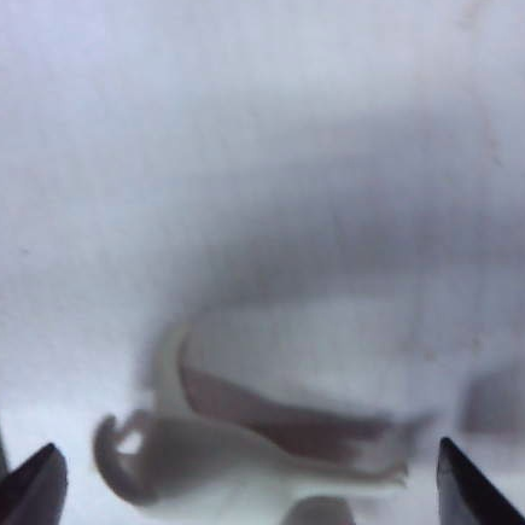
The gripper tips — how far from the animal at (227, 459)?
Around 0.5 in
